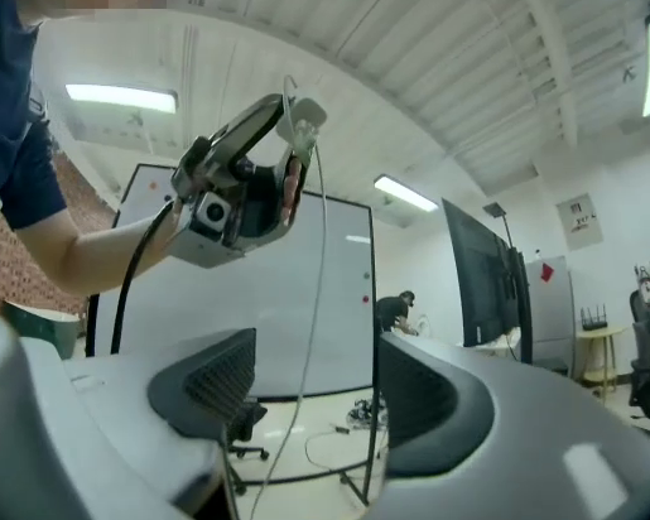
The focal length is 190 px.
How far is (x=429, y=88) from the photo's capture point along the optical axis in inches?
46.43

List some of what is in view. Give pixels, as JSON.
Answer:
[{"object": "cable", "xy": [319, 282]}]

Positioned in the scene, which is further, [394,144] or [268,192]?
[394,144]

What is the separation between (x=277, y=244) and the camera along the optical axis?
78.0cm

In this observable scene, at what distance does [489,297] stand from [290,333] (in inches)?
38.07

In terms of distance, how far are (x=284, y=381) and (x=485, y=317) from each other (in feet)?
2.991

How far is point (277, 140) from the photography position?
6.217 feet

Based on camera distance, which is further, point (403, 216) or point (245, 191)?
point (403, 216)

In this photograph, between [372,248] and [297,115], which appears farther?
[372,248]

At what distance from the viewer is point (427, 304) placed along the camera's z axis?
3.088m

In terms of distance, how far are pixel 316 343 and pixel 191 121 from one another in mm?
2417

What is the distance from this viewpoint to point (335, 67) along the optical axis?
1003 millimetres

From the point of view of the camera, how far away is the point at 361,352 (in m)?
0.821

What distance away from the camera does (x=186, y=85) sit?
1059 mm

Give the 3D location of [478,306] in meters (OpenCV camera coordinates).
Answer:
(0.692, 0.221, 0.733)

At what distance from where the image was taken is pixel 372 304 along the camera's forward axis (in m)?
0.897

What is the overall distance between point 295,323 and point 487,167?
310.9 cm

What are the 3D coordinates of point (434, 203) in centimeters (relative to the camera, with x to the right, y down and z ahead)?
(152.8, -74.9, 237.4)
